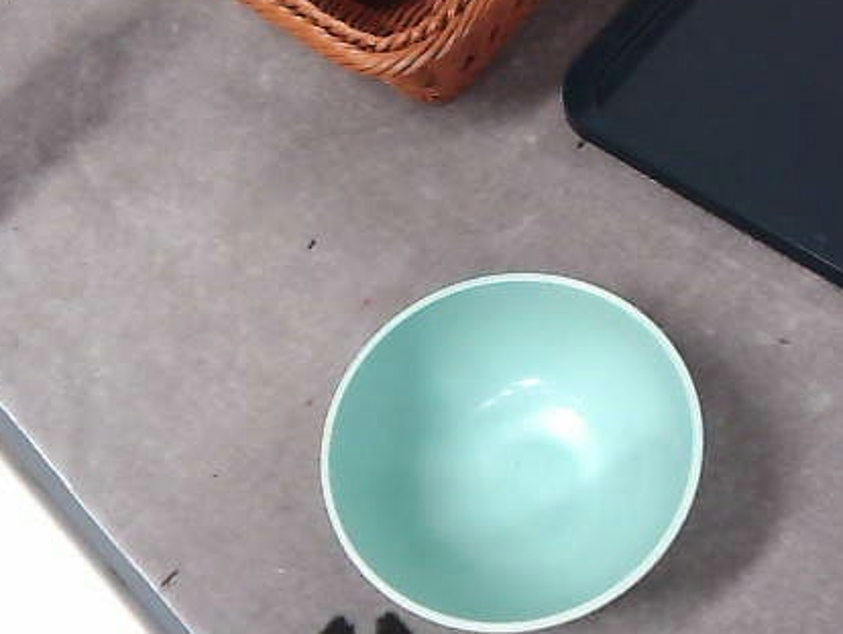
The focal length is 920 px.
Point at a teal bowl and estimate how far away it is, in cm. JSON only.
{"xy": [514, 437], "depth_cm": 34.7}
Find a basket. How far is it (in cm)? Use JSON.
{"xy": [428, 45], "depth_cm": 35.0}
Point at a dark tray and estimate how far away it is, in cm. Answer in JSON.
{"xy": [799, 82], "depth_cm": 35.7}
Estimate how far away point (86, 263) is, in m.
0.450
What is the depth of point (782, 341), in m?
0.327
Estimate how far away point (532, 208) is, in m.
0.380
